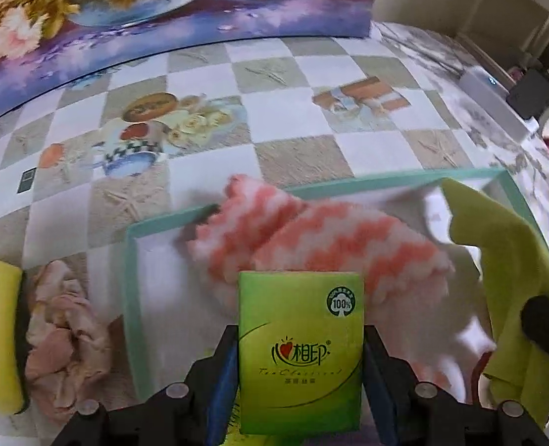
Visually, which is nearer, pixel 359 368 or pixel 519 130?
pixel 359 368

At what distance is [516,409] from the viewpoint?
0.051 metres

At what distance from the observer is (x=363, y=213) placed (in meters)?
0.148

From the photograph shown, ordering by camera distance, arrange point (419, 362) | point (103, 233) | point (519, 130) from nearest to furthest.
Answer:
point (419, 362), point (103, 233), point (519, 130)

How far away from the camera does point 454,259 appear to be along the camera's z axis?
0.191 meters

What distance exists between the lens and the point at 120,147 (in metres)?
0.228

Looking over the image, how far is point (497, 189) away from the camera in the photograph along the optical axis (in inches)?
8.48

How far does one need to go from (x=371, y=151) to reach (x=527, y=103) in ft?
0.753

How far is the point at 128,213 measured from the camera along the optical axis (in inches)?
7.82

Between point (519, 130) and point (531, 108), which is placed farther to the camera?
point (519, 130)

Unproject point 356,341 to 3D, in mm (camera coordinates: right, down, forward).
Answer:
(29, 42, 100)

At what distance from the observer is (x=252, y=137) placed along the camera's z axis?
0.773 feet

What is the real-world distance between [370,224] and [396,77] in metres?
0.245

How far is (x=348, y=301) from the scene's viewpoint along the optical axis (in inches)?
4.09

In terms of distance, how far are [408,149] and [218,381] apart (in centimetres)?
23.9

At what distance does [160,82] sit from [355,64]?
0.687 ft

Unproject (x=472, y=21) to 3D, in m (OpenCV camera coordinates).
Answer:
(0.357, -0.400, 0.390)
